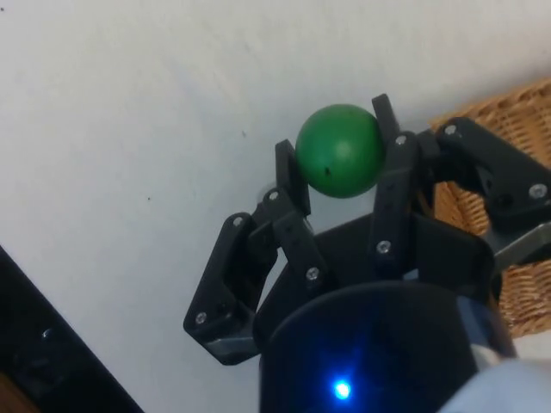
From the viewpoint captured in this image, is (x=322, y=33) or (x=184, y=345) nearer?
(x=322, y=33)

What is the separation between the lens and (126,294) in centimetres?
53.9

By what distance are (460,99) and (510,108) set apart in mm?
65

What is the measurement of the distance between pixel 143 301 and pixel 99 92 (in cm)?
22.1

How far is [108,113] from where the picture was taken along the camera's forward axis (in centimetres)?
43.2

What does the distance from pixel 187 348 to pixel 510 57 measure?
0.414 meters

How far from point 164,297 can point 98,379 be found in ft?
4.850

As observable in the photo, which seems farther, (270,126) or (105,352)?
(105,352)

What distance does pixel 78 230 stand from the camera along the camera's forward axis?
50.3 centimetres

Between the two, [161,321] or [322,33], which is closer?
[322,33]

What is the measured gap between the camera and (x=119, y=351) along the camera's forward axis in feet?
1.924

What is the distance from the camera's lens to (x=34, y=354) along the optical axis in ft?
5.978

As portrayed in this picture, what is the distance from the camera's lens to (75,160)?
46.1 centimetres

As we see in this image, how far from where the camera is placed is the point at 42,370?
72.93 inches

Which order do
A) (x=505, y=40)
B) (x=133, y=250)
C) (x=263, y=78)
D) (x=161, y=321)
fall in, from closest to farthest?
(x=505, y=40)
(x=263, y=78)
(x=133, y=250)
(x=161, y=321)

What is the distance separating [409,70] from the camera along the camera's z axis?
37.8 cm

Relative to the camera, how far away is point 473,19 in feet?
1.162

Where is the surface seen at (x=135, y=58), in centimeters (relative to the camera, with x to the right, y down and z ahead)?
(-10.8, -12.1, 40.4)

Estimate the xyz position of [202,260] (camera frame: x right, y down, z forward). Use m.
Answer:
(-0.071, 0.043, 0.499)

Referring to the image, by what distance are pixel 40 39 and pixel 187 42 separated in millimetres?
118

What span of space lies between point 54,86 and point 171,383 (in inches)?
13.74

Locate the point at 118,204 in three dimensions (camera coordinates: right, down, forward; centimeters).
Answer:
(-14.5, -1.0, 48.0)

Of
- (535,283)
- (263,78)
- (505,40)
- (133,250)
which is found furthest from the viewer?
(133,250)
